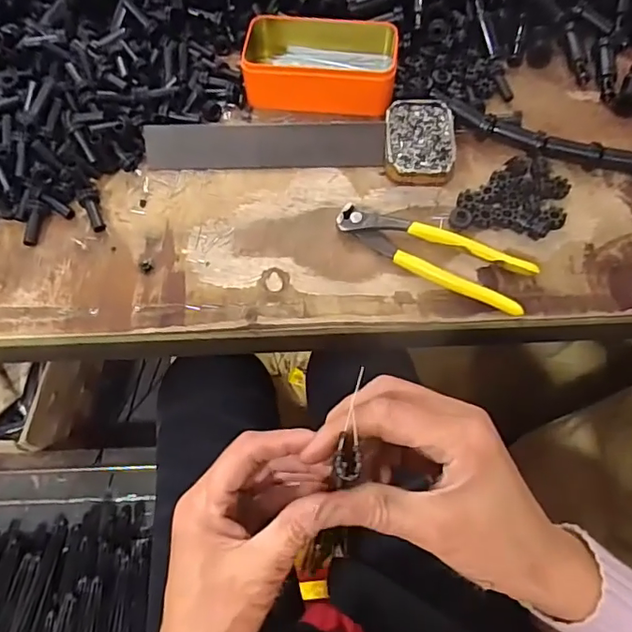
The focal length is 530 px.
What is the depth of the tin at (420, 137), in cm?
48.2
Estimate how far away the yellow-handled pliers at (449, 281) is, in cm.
44.1
